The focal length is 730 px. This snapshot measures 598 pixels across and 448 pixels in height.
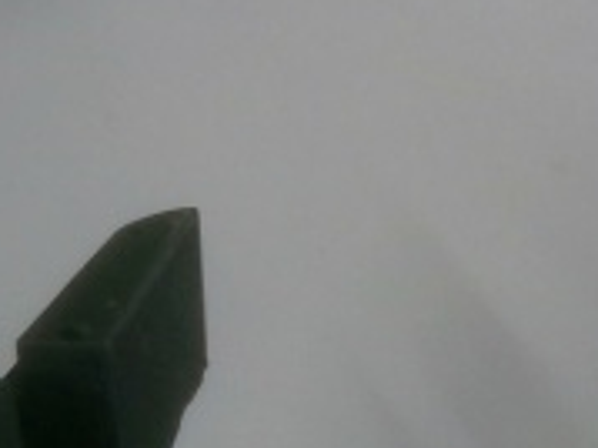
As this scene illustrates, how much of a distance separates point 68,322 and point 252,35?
0.212 meters

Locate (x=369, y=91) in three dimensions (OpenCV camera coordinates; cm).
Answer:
(2.4, -4.5, 24.5)

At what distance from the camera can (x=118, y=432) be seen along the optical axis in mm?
72

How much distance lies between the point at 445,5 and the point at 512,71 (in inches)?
1.61

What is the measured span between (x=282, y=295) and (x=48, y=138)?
0.109m

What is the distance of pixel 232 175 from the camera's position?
9.30 inches

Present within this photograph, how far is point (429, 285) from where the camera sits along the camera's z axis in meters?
0.203

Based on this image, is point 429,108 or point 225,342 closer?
point 225,342

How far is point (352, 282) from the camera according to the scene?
0.208 m

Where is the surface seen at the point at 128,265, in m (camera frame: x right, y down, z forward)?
(-0.020, 0.005, 0.087)

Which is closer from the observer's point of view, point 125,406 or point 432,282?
point 125,406

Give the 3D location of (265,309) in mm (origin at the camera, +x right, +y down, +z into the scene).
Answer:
(-9, 24, 209)

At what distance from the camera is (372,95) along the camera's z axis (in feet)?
0.800

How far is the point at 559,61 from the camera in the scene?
239mm

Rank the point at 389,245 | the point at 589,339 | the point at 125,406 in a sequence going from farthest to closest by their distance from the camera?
the point at 389,245 → the point at 589,339 → the point at 125,406

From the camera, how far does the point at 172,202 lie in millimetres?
235

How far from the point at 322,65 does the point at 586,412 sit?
145 mm

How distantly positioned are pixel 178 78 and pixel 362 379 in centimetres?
13.2

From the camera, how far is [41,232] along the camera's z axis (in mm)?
237

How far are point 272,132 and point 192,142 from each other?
0.027 meters

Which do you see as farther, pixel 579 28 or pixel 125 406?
pixel 579 28

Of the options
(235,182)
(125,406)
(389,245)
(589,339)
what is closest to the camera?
(125,406)

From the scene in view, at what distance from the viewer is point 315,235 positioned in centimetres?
21.9
